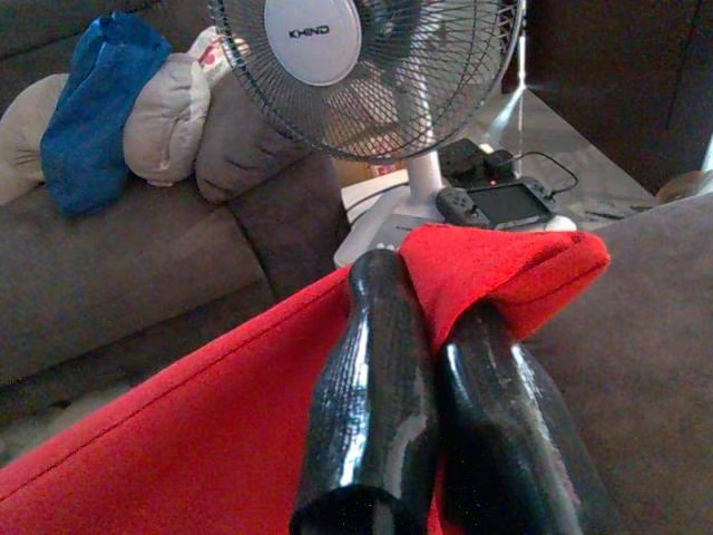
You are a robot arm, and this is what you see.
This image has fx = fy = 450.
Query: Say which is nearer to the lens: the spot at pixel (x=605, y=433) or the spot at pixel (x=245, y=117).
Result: The spot at pixel (x=605, y=433)
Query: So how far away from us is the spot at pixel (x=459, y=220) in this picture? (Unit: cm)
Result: 62.8 centimeters
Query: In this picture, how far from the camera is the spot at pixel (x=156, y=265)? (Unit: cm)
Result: 81.0 centimeters
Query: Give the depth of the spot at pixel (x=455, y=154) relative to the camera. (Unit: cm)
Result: 80.3 centimeters
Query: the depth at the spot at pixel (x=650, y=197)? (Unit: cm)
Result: 99.4 centimeters
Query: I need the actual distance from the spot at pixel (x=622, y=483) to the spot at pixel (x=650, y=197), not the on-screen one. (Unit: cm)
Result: 91.7 centimeters
